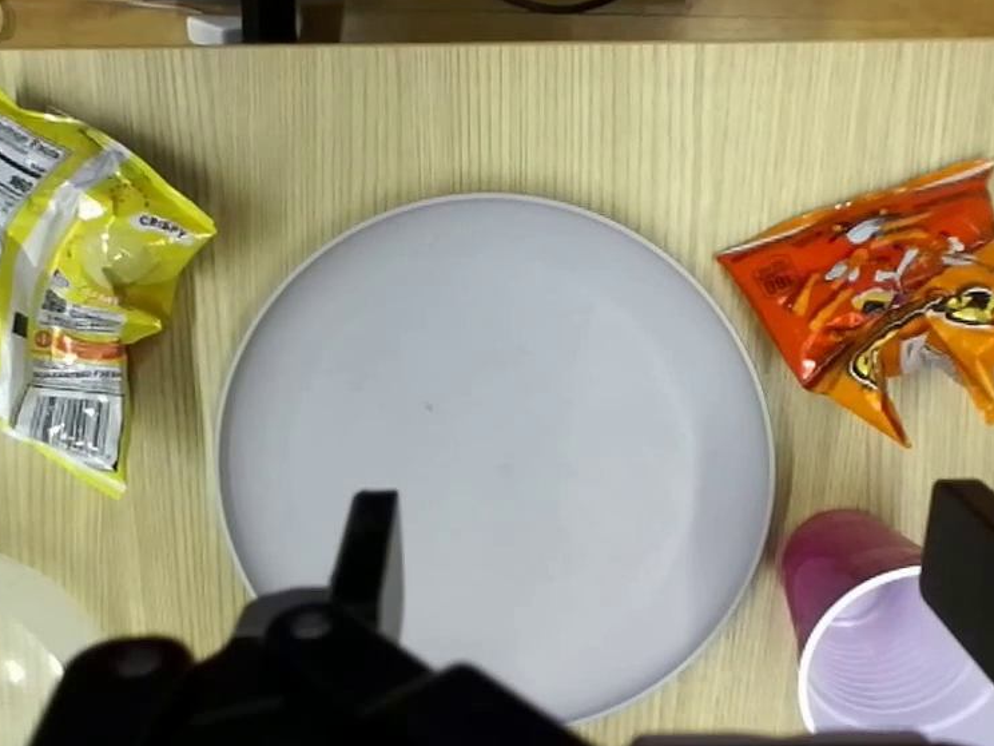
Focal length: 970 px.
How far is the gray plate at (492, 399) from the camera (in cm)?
45.6
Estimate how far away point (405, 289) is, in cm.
45.7
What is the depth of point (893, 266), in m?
0.399
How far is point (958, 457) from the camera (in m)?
0.458
